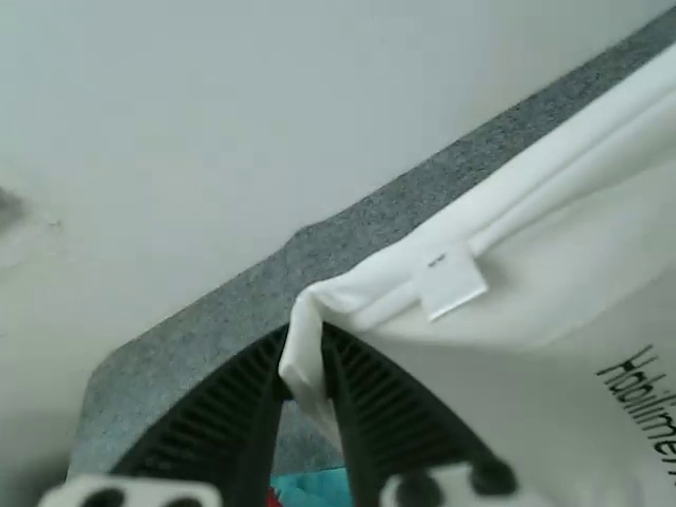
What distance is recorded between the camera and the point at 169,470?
7.9 centimetres

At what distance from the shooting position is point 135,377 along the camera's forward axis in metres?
0.589

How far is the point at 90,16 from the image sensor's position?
37.1 cm

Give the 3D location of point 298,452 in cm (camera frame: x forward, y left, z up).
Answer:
(40.5, 3.2, -16.8)

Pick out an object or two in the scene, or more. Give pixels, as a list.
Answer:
- small white label [452, 285]

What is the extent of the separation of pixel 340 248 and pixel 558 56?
0.289 m

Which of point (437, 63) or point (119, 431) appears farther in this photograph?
point (119, 431)

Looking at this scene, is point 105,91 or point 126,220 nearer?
point 105,91

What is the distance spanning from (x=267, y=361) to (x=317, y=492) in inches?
11.59

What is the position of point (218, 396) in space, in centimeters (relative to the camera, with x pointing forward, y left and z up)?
(9.9, 2.4, -2.9)

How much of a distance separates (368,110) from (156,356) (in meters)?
0.387

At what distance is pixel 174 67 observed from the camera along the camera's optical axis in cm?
41.1

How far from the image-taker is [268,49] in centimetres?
41.6

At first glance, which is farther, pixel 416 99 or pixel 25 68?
pixel 416 99

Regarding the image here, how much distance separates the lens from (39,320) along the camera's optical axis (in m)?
0.586

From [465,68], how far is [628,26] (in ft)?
0.529

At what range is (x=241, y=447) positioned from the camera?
87mm

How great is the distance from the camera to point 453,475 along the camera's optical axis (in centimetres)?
7.4
